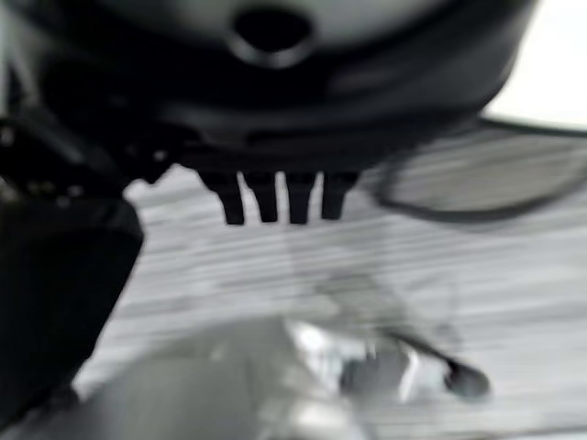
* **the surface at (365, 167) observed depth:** 0.08 metres.
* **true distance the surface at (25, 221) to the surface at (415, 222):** 0.57 metres.
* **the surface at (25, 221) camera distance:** 0.06 metres.
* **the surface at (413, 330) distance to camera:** 0.53 metres.
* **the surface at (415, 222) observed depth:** 0.55 metres.
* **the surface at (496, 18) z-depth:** 0.04 metres.
